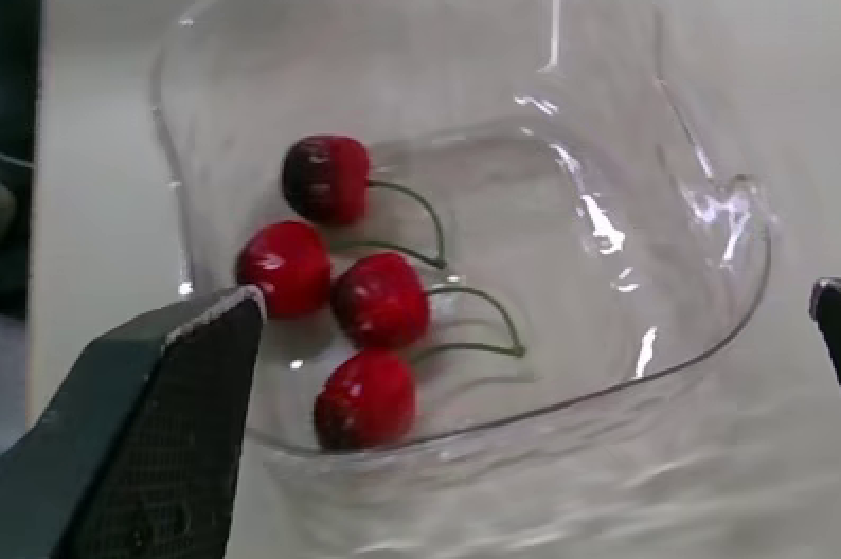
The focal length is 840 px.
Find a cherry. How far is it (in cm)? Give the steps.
Location: (284, 261)
Edge pixels: (256, 234), (321, 304)
Apparent span = sqrt((321 - 256)^2 + (304 - 234)^2) = 96 px
True span: about 3.0 cm
Depth = focal length * true span / apparent span = 840 * 3.0 / 96 = 26.2 cm
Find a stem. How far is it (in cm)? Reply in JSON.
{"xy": [373, 183], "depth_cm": 29.5}
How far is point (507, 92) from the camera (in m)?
0.322
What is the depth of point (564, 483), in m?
0.248
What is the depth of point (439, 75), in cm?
32.8
